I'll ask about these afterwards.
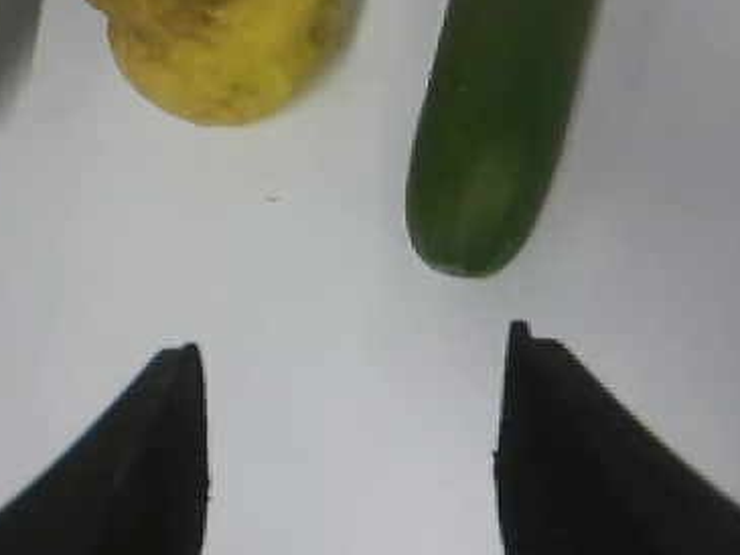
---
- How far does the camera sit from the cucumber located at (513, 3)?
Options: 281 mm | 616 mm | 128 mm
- 281 mm
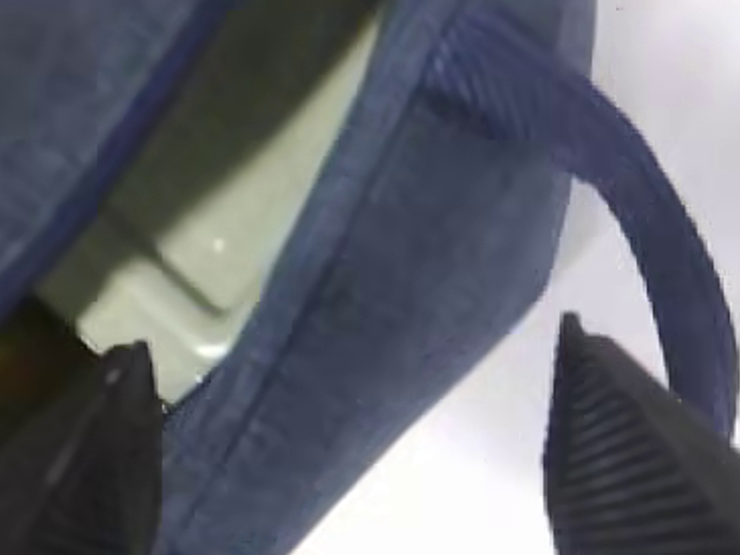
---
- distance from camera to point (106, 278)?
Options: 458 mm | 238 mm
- 238 mm
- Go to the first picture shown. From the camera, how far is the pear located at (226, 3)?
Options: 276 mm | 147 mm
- 276 mm
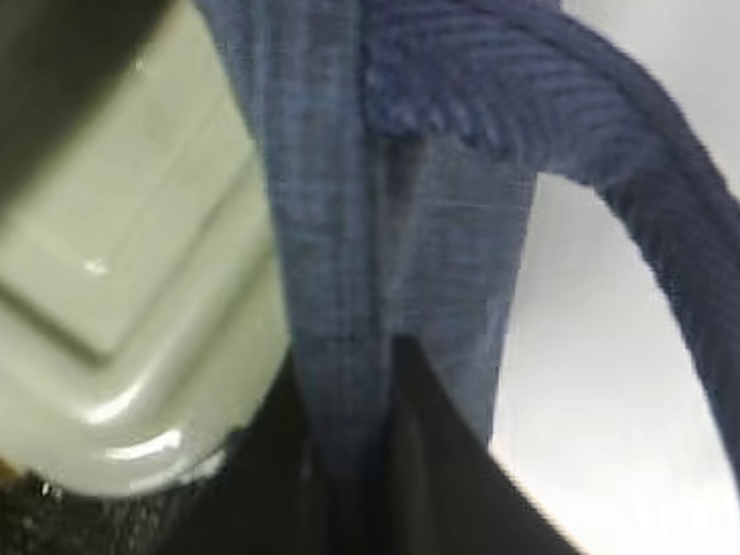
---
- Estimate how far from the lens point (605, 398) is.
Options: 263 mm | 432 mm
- 263 mm
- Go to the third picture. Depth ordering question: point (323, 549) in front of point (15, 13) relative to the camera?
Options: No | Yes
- Yes
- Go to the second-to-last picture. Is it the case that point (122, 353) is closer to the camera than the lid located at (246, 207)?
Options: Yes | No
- Yes
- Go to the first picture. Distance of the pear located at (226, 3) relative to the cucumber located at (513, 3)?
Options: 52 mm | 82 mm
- 82 mm
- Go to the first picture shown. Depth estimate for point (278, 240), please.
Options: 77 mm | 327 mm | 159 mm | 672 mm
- 327 mm
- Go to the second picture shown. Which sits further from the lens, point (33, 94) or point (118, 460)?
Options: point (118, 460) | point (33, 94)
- point (33, 94)
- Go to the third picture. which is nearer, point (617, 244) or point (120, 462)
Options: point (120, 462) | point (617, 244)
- point (120, 462)
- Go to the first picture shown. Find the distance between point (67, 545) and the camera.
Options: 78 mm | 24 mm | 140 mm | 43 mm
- 78 mm
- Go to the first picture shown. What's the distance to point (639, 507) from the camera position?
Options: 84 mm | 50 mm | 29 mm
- 84 mm
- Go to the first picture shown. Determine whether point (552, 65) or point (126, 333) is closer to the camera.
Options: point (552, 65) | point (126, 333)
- point (552, 65)
